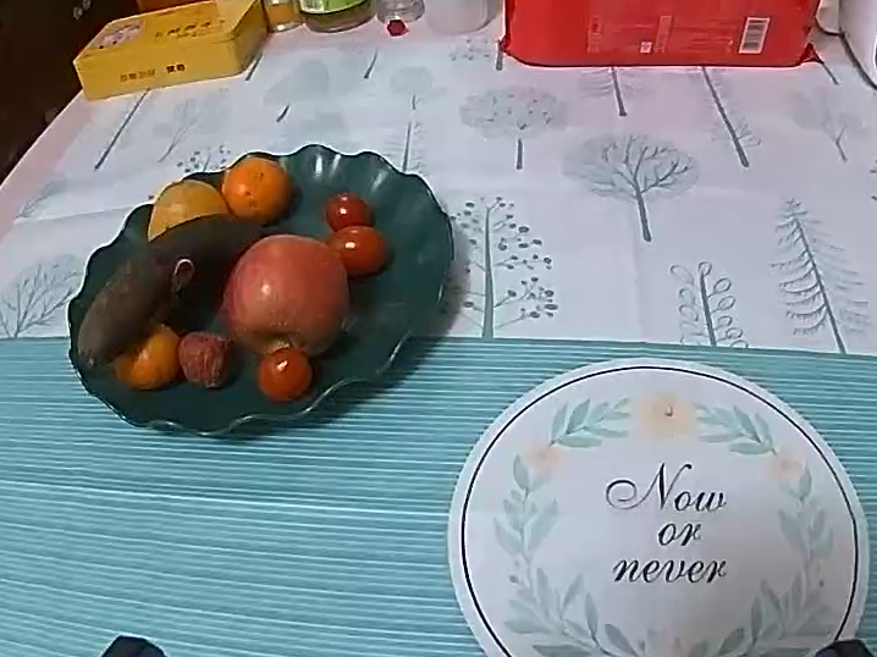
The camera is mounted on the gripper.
Okay, the green plate versus the red apple: which one's closer to the camera?
The closer one is the red apple.
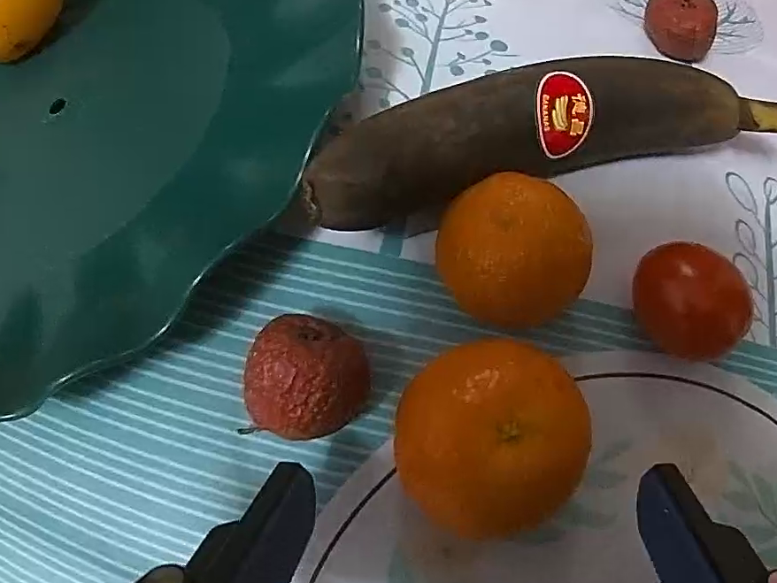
Okay, the orange at (x=495, y=421) versus the green leaf-shaped plate: which one's closer to the camera?
The closer one is the orange.
